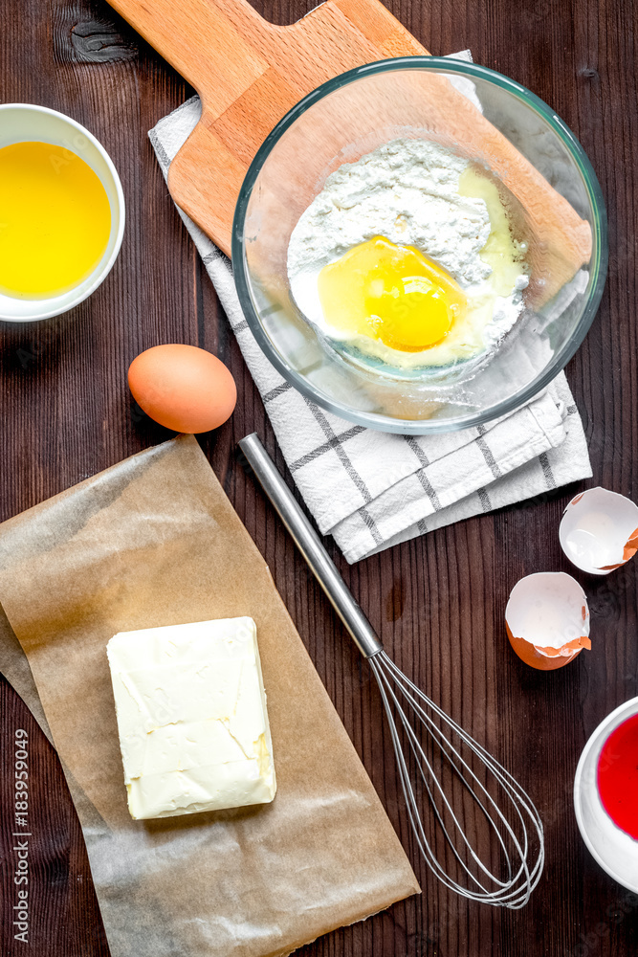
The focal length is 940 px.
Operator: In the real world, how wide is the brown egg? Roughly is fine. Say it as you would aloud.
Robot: Four centimetres.
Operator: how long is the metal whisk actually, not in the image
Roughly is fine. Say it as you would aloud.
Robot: Twenty-nine centimetres.
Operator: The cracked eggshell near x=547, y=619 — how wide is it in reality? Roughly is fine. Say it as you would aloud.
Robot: Four centimetres.
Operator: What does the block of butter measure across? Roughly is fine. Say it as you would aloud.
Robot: Eight centimetres.
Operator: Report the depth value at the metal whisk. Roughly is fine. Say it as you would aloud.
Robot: Fifty-one centimetres.
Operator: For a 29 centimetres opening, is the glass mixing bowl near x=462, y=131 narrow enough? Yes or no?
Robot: Yes.
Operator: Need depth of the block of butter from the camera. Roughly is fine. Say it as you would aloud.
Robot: Forty-eight centimetres.
